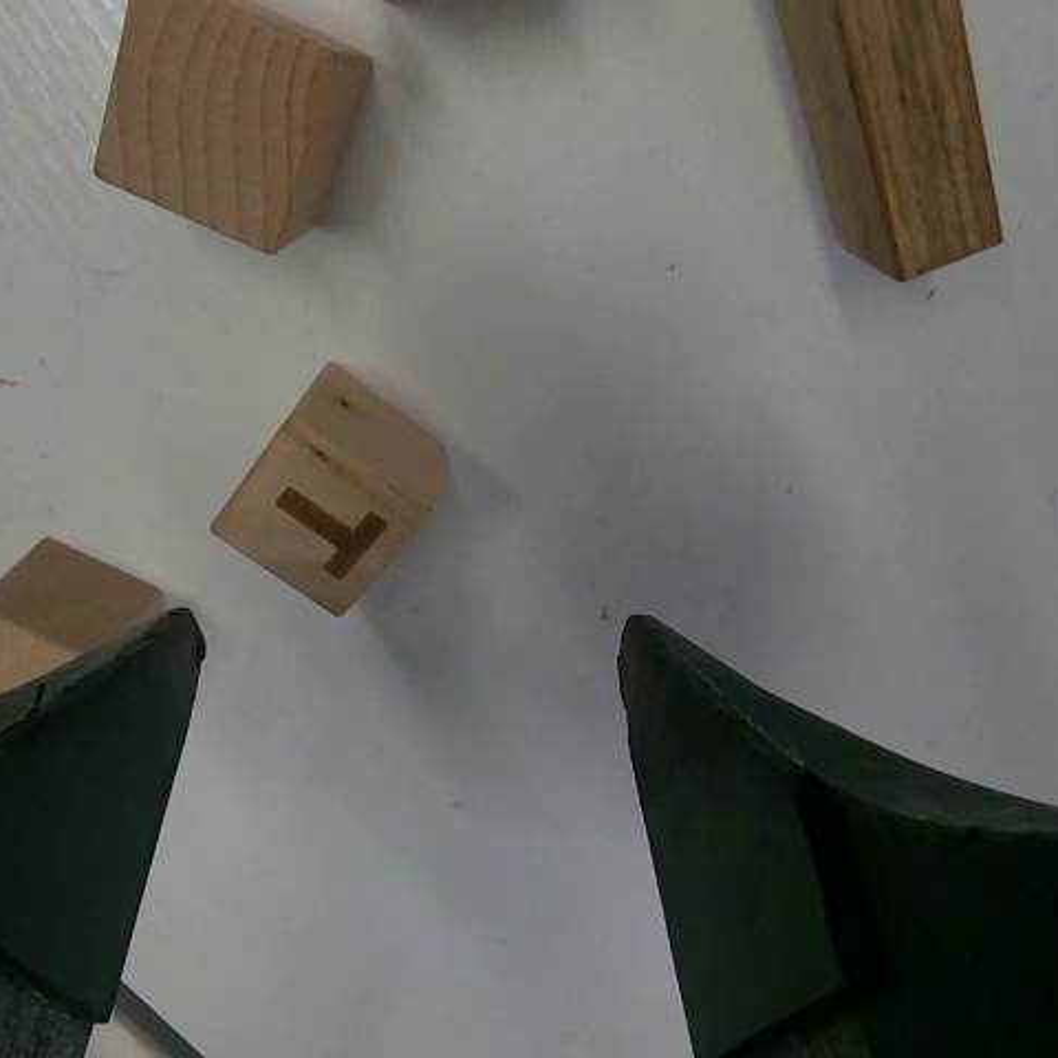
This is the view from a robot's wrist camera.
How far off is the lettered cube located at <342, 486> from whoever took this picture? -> Around 15.0 cm.
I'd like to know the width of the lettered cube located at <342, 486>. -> Around 2.9 cm.
